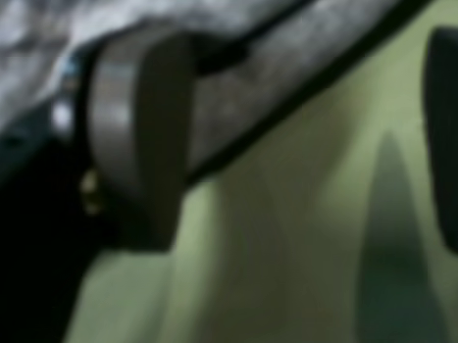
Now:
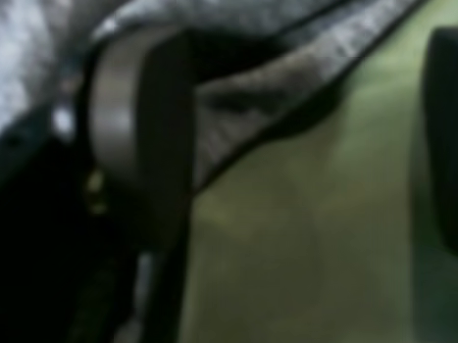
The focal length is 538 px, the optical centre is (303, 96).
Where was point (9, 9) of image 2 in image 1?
out of view
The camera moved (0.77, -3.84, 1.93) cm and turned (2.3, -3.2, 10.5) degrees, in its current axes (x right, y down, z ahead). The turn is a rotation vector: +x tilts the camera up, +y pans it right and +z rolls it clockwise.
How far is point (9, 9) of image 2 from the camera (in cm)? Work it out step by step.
Match in image 1: out of view, so can't triangulate
Estimated depth ~ 12.7 cm
